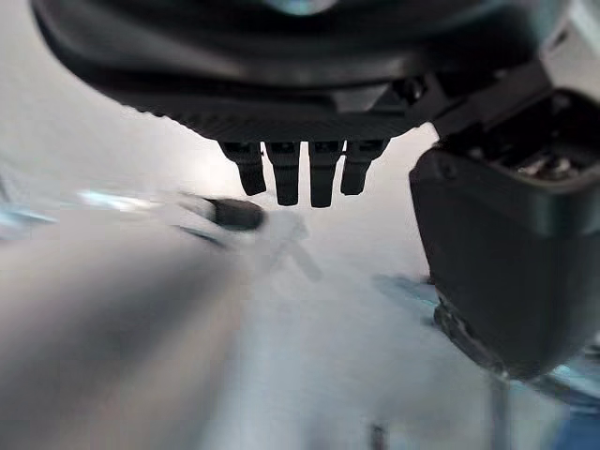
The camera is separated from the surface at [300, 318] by 61.2 cm.
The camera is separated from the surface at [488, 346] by 8.0 cm.
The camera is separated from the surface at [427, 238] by 8.2 cm.
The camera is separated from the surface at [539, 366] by 7.0 cm.
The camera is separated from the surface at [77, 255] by 16.4 cm.
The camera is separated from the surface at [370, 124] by 7.2 cm.
